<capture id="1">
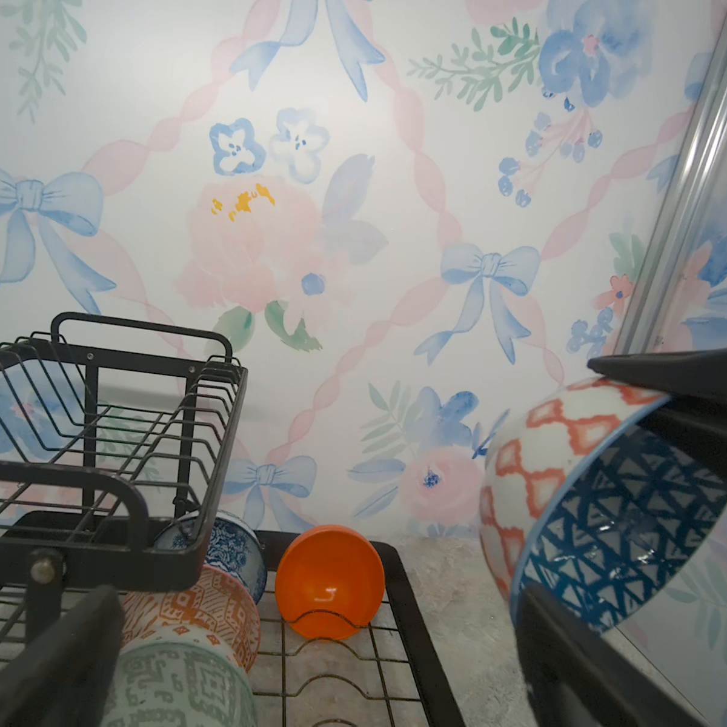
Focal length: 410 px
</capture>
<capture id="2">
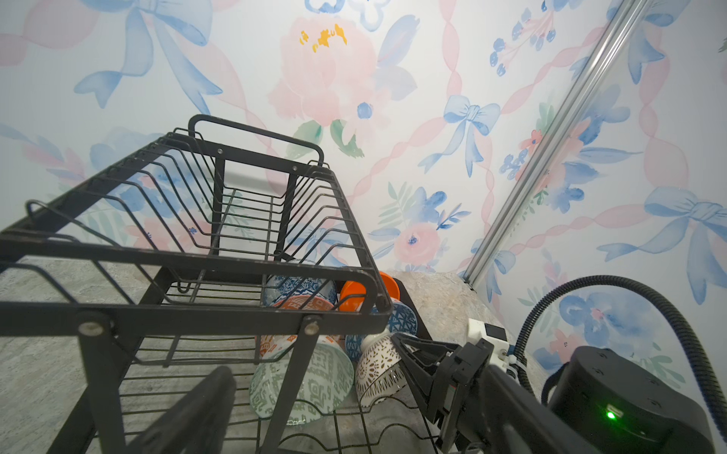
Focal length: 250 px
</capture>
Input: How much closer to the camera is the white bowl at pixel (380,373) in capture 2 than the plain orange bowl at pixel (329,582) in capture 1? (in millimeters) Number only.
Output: 131
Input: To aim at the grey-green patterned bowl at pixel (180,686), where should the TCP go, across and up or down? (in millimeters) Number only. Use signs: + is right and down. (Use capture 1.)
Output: -103, 249
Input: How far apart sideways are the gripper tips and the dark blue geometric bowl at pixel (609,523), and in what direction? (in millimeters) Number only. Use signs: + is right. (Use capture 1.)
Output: 142
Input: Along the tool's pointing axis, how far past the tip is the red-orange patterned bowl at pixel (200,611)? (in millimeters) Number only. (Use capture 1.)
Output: 147
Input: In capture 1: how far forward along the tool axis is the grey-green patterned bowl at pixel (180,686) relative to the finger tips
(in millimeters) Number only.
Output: 117
